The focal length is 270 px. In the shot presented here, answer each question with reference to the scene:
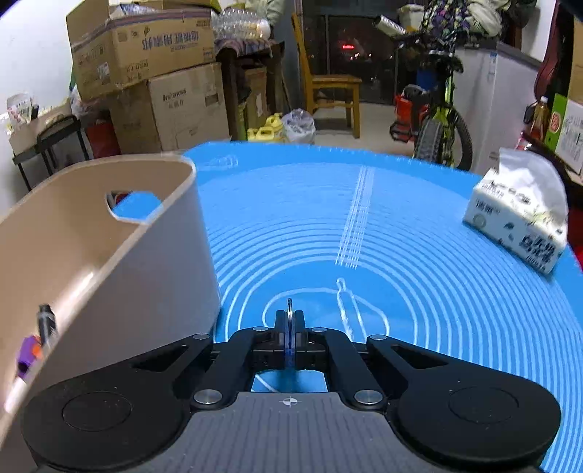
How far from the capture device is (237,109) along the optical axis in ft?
3.52

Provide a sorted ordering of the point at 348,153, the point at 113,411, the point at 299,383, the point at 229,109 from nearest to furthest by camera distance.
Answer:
the point at 113,411
the point at 299,383
the point at 348,153
the point at 229,109

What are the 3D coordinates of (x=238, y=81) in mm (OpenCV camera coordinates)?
(-247, -824, 1071)

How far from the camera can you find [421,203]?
317 millimetres

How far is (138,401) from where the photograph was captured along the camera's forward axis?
5.0 cm

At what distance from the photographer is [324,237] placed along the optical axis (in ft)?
0.90

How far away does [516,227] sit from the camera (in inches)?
8.83

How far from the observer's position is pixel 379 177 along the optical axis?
1.206ft

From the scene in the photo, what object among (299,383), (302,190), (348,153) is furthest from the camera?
(348,153)

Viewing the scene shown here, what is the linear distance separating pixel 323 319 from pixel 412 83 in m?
3.02

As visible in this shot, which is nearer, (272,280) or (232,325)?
(232,325)

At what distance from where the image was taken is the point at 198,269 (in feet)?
0.52

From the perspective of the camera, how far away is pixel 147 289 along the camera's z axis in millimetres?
110

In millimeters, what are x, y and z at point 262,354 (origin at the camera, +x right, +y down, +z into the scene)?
(-10, 35, 94)

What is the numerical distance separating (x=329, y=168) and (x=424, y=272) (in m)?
0.23

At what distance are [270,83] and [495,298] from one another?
1.68 metres

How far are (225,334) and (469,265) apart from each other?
0.783 ft

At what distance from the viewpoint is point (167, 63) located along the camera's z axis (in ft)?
2.10

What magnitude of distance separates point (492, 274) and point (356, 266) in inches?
5.78

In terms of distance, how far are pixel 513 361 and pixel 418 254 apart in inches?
5.56

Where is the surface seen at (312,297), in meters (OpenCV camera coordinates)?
(0.017, 0.033, 0.221)

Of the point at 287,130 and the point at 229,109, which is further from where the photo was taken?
the point at 287,130

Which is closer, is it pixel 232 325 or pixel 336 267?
pixel 232 325
